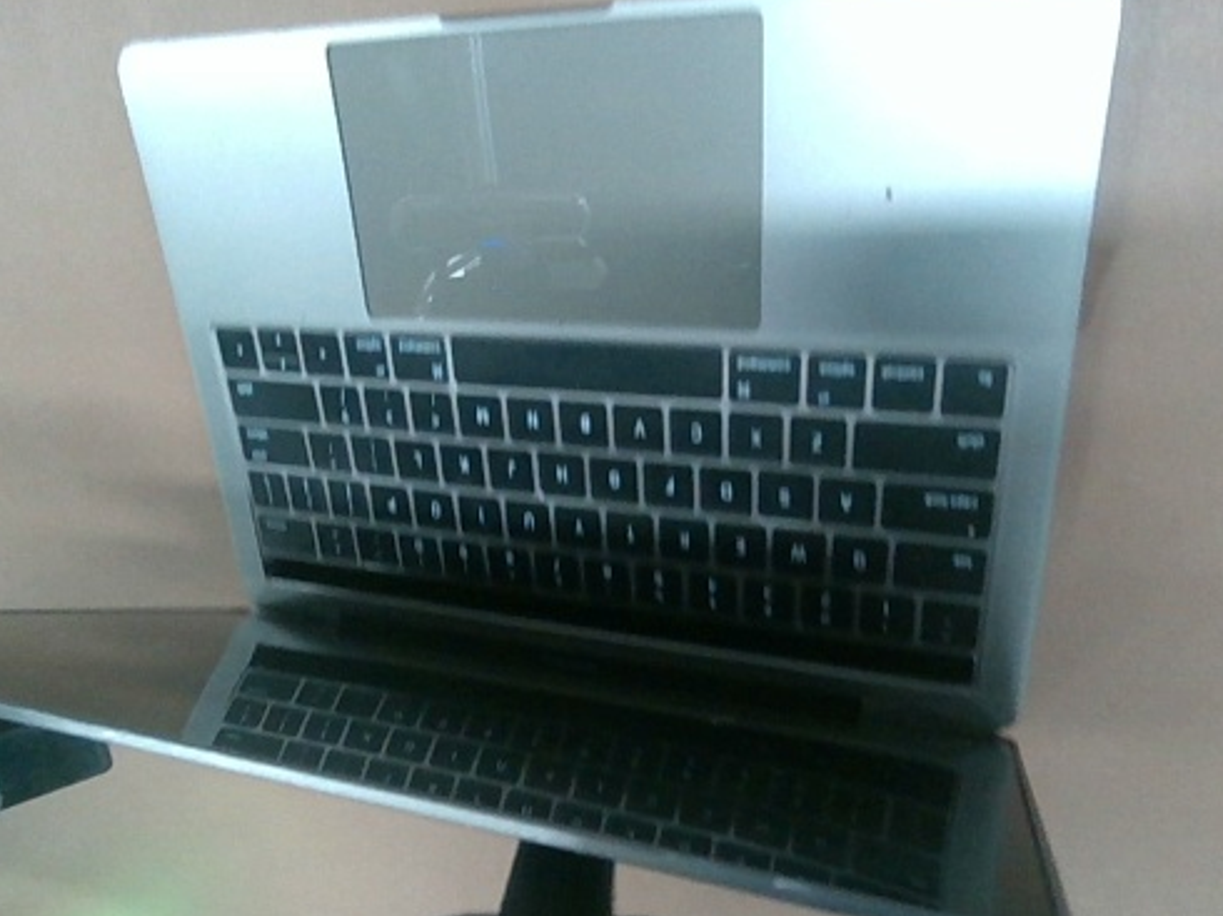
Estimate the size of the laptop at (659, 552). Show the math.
Actual size ≈ 22.5 cm
Edge pixels: (616, 3), (685, 871)
Apparent size = √((685 - 616)² + (871 - 3)²) = 871 px
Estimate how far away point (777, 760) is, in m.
0.28
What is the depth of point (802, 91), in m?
0.25
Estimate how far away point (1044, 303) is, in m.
0.25
